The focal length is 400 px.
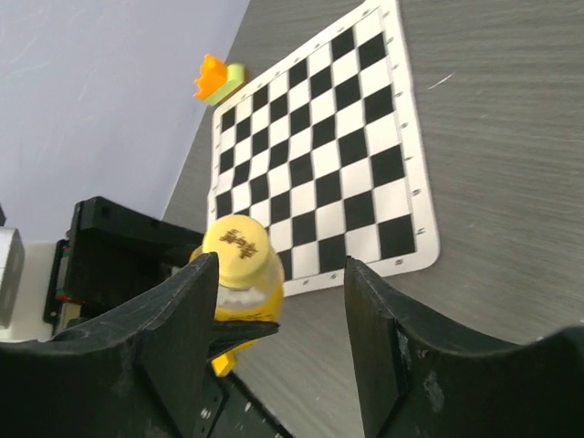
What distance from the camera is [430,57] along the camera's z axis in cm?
39.1

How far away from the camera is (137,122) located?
0.70m

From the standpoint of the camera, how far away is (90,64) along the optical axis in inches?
24.65

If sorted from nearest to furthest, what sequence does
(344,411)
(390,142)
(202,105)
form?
(344,411) → (390,142) → (202,105)

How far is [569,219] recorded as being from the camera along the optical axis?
276mm

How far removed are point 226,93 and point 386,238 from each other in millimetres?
386

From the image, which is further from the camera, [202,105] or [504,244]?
[202,105]

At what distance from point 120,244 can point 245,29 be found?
534 millimetres

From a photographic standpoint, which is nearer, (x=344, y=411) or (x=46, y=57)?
(x=344, y=411)

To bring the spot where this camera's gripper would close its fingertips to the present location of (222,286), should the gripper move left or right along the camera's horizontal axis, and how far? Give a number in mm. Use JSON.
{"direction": "left", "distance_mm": 28}

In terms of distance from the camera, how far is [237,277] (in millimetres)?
166

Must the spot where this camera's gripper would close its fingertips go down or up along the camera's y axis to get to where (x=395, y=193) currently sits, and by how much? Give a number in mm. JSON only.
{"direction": "up", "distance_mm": 41}

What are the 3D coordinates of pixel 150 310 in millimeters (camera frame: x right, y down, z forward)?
(-33, 21, 91)

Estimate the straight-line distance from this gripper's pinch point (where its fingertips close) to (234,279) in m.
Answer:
0.03

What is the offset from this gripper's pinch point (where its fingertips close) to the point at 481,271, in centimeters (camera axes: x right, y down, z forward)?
(15.2, 2.4, 15.8)

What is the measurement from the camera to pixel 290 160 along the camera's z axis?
49.3cm

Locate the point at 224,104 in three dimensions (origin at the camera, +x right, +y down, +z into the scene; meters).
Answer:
(-0.111, -0.187, 0.643)

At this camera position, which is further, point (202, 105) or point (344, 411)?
point (202, 105)

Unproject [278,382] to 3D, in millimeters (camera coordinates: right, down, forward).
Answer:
(-14, 174, 417)

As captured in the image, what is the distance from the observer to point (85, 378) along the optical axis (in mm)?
52

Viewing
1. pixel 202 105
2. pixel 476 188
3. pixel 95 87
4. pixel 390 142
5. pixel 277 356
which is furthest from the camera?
pixel 202 105

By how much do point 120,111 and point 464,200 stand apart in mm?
584

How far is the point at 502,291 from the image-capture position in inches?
11.55

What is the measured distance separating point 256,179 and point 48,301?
0.34 m

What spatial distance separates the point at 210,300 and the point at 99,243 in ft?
0.45

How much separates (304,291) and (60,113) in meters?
0.50

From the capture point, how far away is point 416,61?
0.40m
